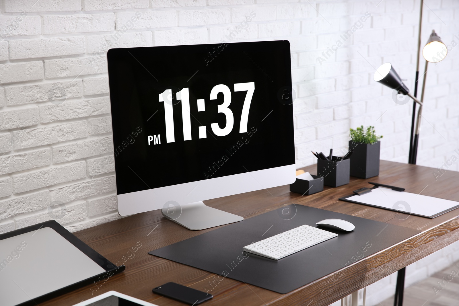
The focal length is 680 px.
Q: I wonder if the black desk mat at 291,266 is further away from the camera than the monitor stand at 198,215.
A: Nope
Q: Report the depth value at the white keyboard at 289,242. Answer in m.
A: Approx. 1.81 m
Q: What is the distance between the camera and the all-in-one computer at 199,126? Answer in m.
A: Approx. 1.99 m
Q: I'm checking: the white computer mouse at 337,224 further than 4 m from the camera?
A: Nope
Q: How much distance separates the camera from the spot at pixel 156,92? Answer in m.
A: Approx. 1.91 m
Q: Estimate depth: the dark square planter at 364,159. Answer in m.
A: Approx. 2.45 m
